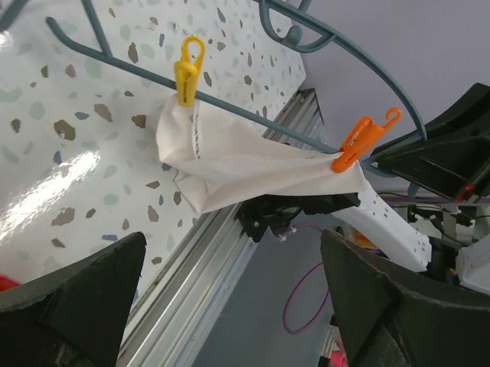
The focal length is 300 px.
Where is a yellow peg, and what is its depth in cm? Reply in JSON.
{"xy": [187, 72], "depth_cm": 21.1}
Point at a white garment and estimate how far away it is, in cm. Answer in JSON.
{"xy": [227, 164], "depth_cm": 29.0}
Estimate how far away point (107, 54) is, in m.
0.272
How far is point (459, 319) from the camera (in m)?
0.054
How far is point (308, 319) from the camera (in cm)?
66.1
